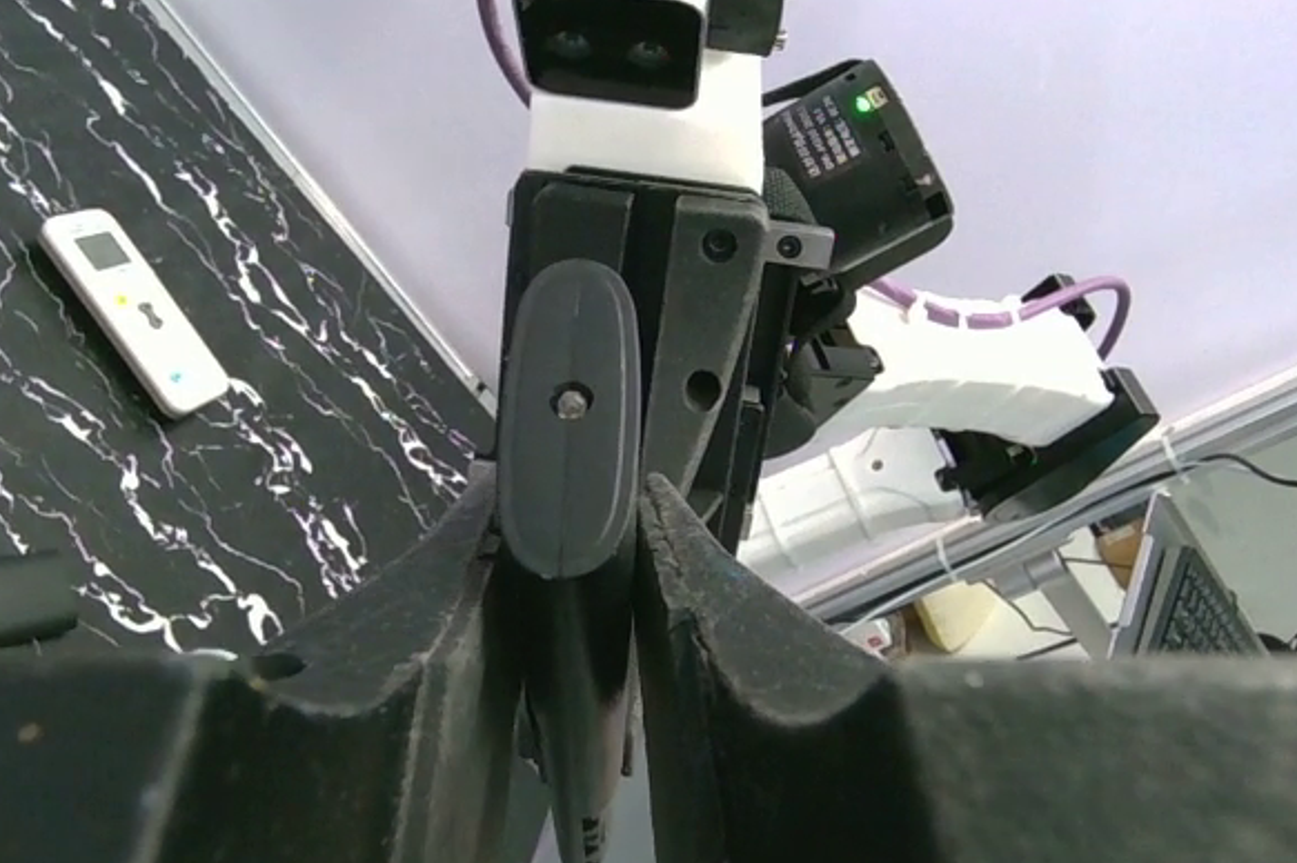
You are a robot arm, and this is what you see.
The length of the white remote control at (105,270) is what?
0.134 meters.
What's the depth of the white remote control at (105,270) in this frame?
0.546 meters.
